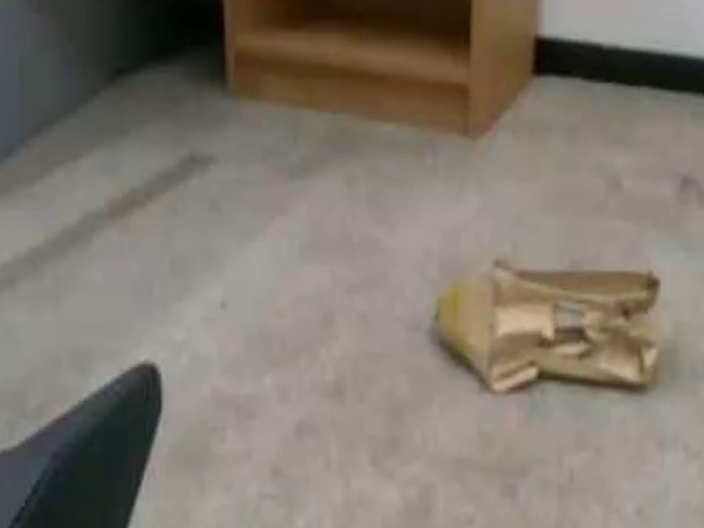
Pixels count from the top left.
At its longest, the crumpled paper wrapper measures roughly 17.5cm.
